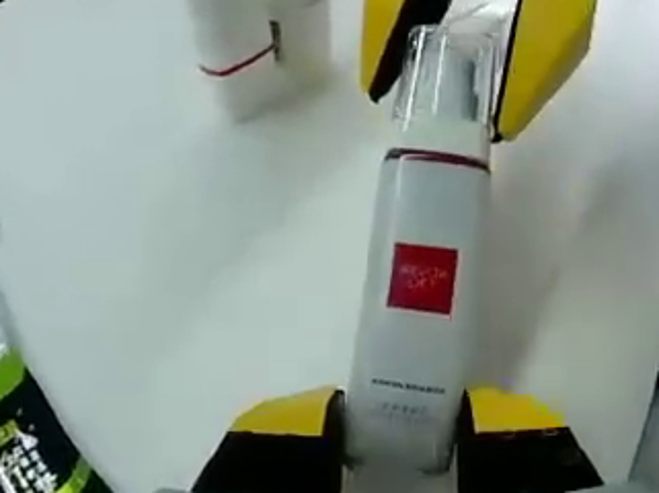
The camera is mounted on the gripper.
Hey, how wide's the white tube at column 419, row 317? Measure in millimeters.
27 mm

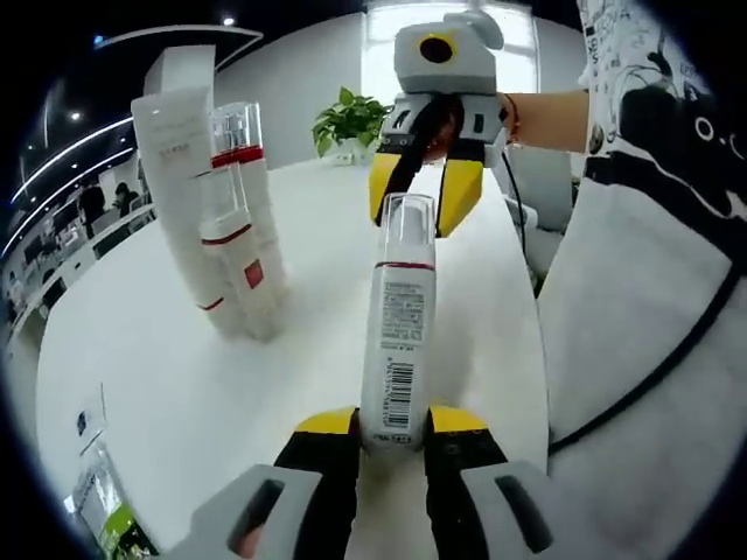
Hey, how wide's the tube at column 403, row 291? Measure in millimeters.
27 mm

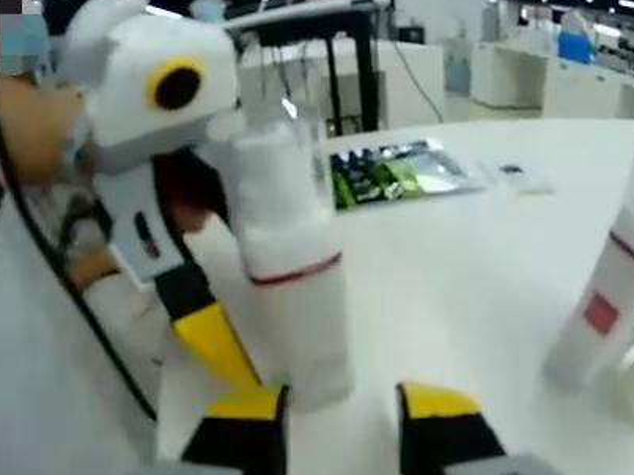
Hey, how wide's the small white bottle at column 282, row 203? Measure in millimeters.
31 mm

